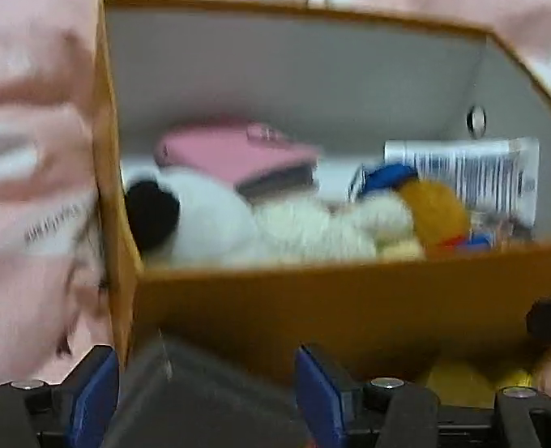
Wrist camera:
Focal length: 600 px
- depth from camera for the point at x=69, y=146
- I'd estimate 361 millimetres.
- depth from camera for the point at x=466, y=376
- I'd estimate 297 millimetres.
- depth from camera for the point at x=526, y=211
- I'd estimate 411 millimetres.
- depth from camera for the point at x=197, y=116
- I'd estimate 424 millimetres.
